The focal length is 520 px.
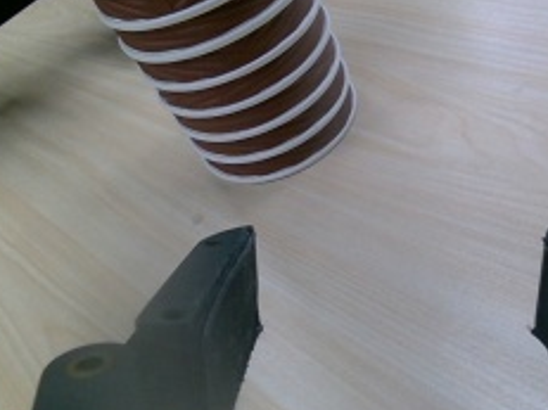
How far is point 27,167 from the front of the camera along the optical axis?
35.3 centimetres

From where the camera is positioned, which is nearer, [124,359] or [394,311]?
[124,359]

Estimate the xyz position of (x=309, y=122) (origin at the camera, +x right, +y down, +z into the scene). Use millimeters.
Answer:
(17, -37, 237)

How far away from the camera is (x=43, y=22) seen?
1.668 ft

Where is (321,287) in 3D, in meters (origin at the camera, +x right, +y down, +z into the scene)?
(0.019, 0.033, 0.202)

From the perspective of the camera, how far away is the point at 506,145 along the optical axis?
208 mm

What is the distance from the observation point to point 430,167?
218mm

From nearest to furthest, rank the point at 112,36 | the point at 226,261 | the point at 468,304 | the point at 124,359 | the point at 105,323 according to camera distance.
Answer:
the point at 124,359 < the point at 226,261 < the point at 468,304 < the point at 105,323 < the point at 112,36

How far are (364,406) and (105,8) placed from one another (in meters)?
0.171

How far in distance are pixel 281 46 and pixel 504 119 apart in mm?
102

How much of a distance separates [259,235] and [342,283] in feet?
0.164

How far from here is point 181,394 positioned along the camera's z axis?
72 mm

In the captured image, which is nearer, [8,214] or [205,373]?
[205,373]

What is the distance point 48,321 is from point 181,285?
197 millimetres

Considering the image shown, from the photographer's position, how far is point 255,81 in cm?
21.6

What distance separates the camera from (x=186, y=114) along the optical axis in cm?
23.5

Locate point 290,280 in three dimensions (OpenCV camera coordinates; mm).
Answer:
(7, 31, 210)

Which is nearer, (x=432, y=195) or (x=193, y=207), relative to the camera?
(x=432, y=195)

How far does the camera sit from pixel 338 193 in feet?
0.757

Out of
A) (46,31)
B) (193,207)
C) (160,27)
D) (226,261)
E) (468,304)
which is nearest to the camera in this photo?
(226,261)

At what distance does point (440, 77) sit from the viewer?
25.2 centimetres

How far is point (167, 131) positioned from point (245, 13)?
0.131 m
